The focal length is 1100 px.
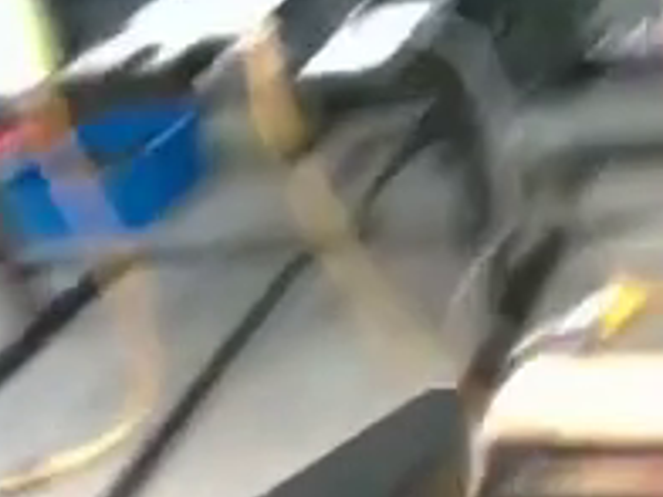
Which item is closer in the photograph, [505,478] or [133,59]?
[505,478]

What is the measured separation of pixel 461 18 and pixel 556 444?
60.93 inches

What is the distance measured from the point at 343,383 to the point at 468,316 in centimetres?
33.2

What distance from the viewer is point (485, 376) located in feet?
8.066

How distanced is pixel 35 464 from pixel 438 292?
3.313 feet

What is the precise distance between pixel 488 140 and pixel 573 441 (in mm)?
1679

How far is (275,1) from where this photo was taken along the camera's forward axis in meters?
2.534

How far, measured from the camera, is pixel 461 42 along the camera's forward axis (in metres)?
2.217

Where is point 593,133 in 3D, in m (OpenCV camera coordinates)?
(0.252, -0.111, 1.031)

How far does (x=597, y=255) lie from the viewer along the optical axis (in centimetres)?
275.7

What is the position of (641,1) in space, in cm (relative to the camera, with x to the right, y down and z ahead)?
(35.2, -28.4, 121.1)

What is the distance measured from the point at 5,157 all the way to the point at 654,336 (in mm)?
2327

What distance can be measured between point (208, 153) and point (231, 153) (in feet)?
0.265

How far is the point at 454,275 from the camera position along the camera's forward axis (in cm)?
291.0

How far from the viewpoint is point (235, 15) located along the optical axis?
2488 millimetres

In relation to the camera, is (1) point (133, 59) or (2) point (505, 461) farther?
(1) point (133, 59)

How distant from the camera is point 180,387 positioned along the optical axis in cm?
279.7

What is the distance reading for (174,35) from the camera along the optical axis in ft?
7.886

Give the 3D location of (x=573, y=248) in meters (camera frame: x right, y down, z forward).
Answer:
(0.636, 0.000, 2.830)

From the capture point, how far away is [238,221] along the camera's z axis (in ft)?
11.839
